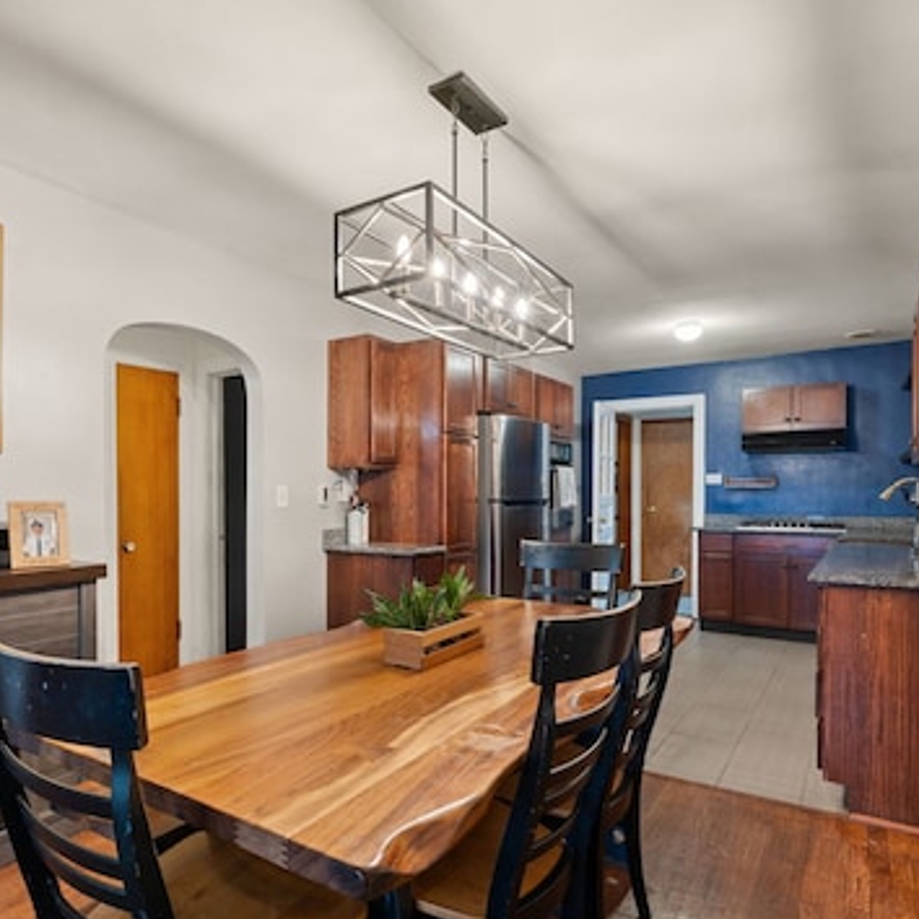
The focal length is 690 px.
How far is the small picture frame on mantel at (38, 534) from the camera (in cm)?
255.9
